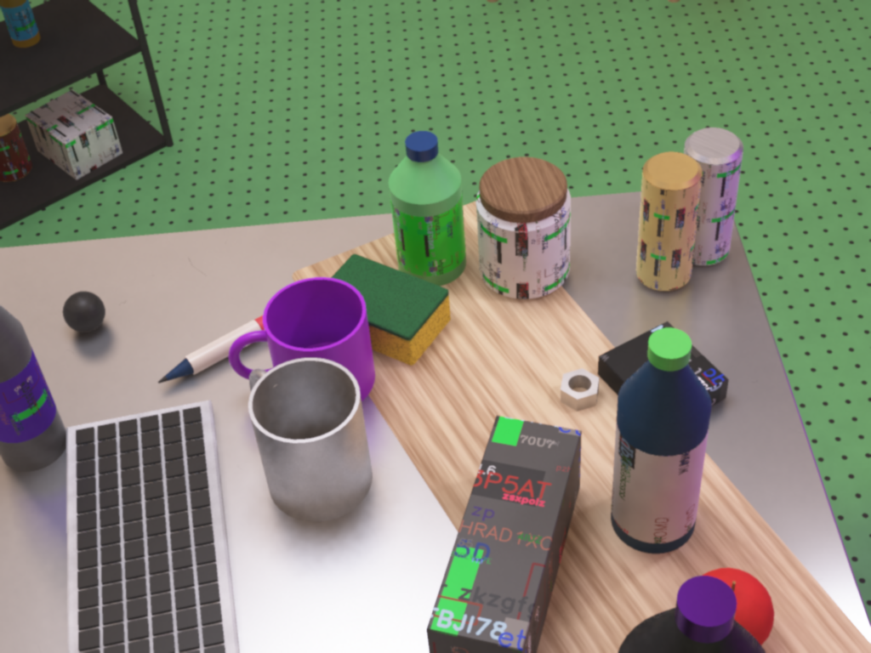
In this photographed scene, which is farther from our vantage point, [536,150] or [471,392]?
[536,150]

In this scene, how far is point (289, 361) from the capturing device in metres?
1.078

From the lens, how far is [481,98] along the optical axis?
2.534m

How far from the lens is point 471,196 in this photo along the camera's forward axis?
233.2 centimetres

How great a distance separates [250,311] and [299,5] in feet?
5.508

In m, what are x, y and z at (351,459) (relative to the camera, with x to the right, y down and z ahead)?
(-0.068, 0.108, 1.059)

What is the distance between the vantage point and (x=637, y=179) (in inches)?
91.96

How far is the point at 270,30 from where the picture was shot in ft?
9.008

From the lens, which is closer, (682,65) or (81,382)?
(81,382)

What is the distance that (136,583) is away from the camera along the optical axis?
1.041 meters

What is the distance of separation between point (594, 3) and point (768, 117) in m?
0.508

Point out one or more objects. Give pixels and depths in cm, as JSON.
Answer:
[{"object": "box", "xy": [509, 542], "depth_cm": 97.6}]

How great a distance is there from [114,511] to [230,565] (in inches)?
4.47

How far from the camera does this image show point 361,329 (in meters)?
1.131

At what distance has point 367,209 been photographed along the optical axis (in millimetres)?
2325

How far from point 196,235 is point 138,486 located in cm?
33.8

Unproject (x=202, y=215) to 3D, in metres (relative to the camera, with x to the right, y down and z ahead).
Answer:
(-0.418, -0.199, 2.342)

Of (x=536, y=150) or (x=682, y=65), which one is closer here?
(x=536, y=150)
